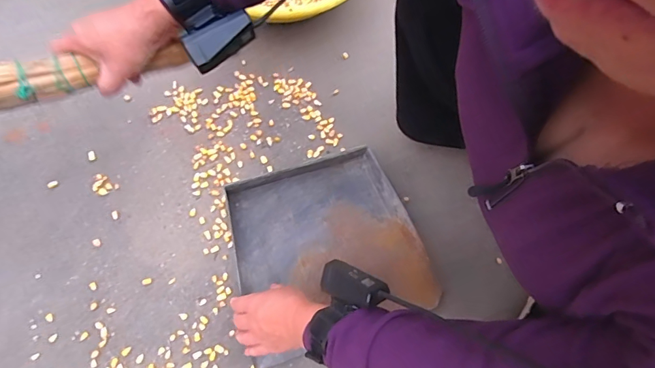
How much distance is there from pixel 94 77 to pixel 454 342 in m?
0.418

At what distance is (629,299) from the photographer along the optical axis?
7.13 inches

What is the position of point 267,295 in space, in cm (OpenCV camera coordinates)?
(-7.1, 13.3, 49.5)

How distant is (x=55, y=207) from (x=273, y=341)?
1.274 ft

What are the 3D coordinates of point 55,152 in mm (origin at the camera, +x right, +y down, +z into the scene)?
(-403, -46, 638)

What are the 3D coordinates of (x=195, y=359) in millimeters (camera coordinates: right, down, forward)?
(-184, 246, 583)

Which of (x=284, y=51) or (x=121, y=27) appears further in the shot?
(x=284, y=51)

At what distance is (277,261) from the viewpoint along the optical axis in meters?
0.626

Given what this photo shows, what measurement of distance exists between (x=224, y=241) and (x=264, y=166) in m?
0.132

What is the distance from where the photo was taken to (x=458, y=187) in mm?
717

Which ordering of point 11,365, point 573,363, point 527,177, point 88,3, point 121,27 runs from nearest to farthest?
point 573,363 → point 527,177 → point 121,27 → point 11,365 → point 88,3

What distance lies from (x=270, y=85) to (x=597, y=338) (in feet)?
2.004

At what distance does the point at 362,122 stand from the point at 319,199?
0.154 meters

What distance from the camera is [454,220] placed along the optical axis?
695 mm

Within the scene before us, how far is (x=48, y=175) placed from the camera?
62.9 cm

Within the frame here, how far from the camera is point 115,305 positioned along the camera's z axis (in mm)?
591

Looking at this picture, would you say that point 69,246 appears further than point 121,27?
Yes

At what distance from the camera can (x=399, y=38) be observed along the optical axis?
19.13 inches

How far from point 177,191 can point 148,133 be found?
10.6 cm

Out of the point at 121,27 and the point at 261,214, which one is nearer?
the point at 121,27

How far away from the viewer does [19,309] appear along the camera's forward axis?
576 millimetres

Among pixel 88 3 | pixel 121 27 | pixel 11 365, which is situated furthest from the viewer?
pixel 88 3

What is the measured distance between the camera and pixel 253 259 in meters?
0.621
